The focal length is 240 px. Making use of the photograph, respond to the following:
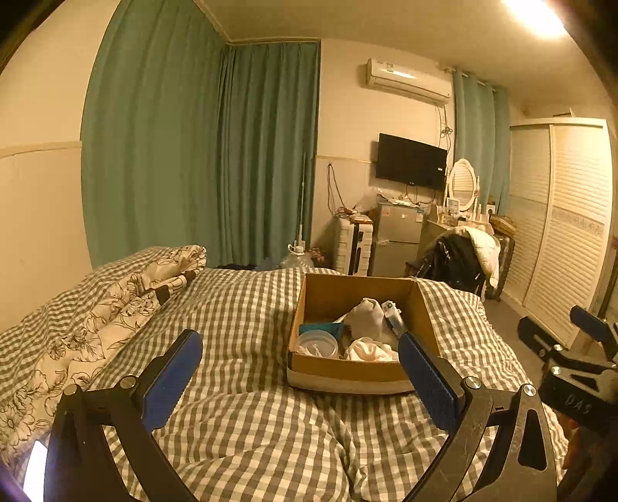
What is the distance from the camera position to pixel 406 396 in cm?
31.1

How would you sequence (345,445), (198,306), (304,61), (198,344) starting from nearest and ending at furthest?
(198,344) < (345,445) < (198,306) < (304,61)

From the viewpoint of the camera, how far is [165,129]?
1103 millimetres

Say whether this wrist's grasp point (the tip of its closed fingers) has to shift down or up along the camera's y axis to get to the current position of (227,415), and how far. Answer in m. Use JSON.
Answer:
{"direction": "down", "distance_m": 0.154}

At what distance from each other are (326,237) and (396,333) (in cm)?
192.5

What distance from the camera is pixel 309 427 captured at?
25.0 centimetres

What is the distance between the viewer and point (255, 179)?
7.025ft

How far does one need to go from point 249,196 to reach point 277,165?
40.9cm

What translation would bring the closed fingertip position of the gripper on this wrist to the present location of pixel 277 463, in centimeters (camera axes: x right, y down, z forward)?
(-2.3, 17.1, 5.0)

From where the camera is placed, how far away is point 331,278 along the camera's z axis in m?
0.435

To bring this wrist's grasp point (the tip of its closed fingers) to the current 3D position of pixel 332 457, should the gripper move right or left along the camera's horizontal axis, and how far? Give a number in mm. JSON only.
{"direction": "right", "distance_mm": 39}

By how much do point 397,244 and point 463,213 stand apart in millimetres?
882

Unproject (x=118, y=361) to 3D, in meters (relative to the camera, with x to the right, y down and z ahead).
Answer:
(-0.377, 0.202, 0.357)

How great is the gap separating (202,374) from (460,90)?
2974 mm

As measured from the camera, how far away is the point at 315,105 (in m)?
1.846

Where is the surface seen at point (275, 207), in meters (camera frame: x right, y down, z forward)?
(-0.225, -0.540, 2.217)

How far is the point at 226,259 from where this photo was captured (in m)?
2.363

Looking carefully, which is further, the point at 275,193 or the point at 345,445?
the point at 275,193

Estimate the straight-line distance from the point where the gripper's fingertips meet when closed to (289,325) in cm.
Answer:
32.7

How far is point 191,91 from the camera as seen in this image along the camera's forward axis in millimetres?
1267

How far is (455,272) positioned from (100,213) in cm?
178.4

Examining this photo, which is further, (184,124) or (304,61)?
(304,61)

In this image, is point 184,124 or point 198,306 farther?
point 184,124

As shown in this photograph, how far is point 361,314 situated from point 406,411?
0.187 m

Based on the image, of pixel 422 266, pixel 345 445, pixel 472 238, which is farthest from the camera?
pixel 422 266

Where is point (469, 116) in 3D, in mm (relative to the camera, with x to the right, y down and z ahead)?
(1774, -1555, 1638)

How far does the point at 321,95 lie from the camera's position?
71.75 inches
